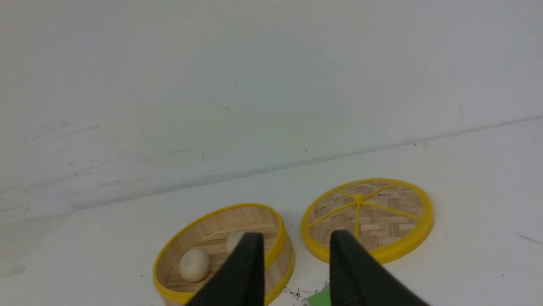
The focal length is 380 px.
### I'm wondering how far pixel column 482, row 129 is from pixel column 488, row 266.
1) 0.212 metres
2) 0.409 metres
2

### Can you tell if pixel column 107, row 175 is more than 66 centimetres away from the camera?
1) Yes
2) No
1

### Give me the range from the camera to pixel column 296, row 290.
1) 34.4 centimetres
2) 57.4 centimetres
2

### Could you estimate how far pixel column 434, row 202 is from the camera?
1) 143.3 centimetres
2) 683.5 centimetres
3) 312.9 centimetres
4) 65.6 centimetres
4

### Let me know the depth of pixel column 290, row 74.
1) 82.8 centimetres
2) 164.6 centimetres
1

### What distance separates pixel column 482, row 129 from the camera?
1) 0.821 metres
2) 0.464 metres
1

